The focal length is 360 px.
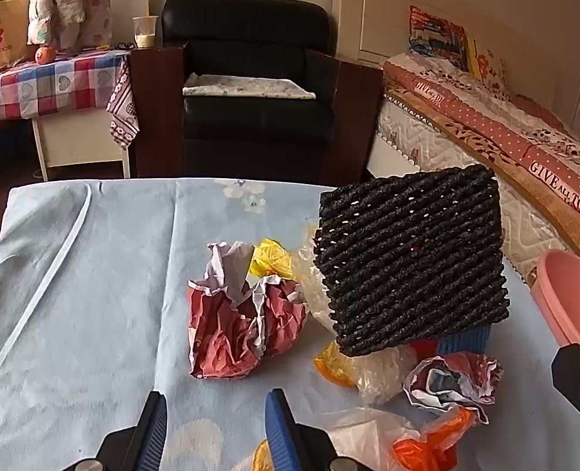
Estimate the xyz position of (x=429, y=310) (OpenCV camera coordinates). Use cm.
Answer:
(7.0, 3.4, 16.9)

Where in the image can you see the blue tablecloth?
(79, 323)

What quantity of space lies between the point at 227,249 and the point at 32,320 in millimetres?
146

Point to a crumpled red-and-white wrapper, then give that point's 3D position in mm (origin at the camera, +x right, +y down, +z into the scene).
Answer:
[453,382], at (96, 76, 178)

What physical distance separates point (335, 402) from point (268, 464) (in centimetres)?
6.4

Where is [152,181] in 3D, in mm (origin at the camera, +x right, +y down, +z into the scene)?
(-136, -59, 349)

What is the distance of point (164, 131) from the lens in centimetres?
124.1

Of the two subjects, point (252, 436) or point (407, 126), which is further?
point (407, 126)

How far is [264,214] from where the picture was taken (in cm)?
34.1

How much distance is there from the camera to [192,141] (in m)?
1.278

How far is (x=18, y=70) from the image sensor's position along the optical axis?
991 millimetres

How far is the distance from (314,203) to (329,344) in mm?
171

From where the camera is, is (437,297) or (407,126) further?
(407,126)

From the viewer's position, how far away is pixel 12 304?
20.2cm

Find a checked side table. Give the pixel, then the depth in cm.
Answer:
(9,94), 99.0 cm

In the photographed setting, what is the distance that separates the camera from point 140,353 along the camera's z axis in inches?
7.85

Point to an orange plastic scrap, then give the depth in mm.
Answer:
[427, 450], 129 mm

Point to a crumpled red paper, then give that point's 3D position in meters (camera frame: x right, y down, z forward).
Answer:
(244, 323), at (-0.026, 0.051, 0.203)

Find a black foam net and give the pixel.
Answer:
[412, 259]

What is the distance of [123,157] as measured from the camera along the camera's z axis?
1319 millimetres

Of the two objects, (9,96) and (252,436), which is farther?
(9,96)

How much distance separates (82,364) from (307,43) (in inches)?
71.78

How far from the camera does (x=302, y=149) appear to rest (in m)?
1.394
